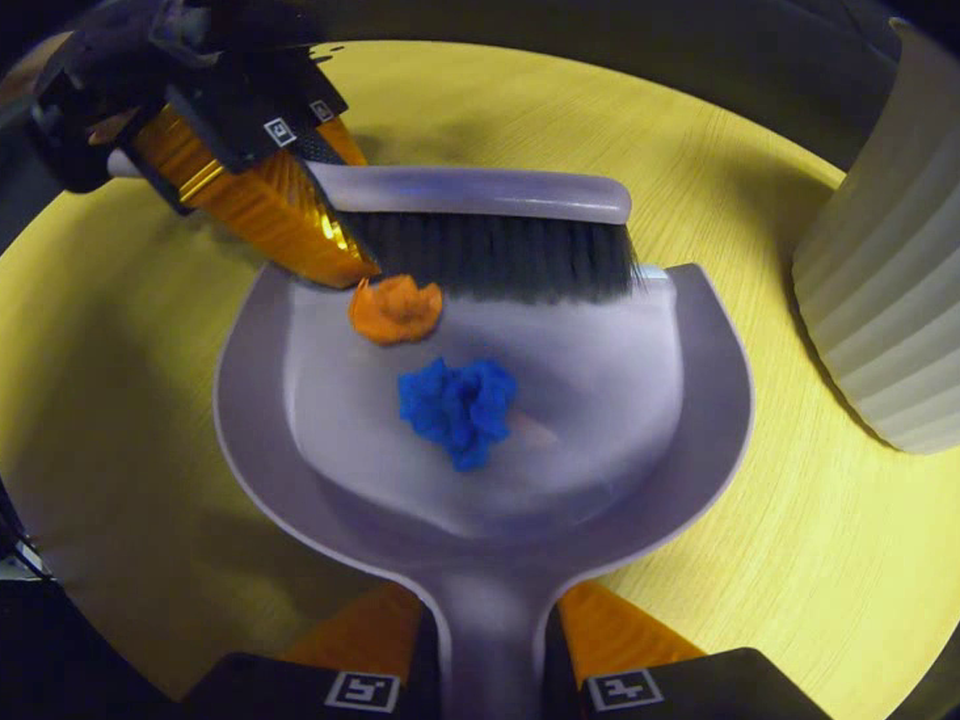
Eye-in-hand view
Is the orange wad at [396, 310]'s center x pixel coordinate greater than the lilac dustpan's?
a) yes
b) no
b
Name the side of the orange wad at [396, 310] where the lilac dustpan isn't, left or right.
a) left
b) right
a
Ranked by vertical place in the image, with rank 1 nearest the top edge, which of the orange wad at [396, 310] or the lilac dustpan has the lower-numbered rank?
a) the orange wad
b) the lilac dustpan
a
